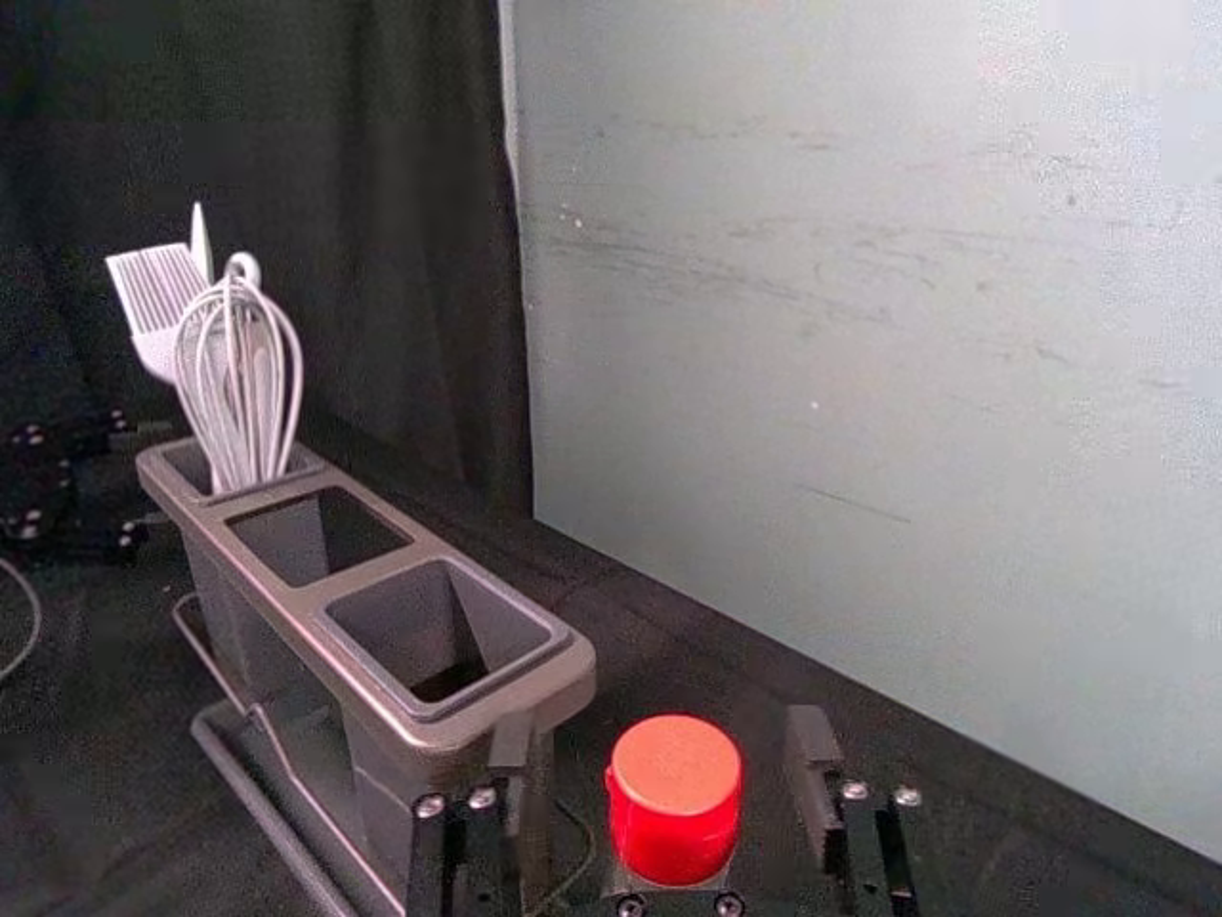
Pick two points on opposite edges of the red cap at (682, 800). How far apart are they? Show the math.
Actual span ≈ 2.8 cm
Endpoints: (610, 800), (739, 800)
Span in the image = 739 − 610 = 129 px
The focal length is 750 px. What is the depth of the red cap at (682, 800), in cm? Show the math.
Distance = focal length × actual span ÷ span in the image = 750 × 2.8 ÷ 129 = 16.3 cm
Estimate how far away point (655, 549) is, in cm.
95.5
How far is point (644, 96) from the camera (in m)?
0.76
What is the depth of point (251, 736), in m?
0.38
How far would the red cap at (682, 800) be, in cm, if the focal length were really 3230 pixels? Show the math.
Distance = focal length × actual span ÷ span in the image = 3230 × 2.8 ÷ 129 = 70.1 cm
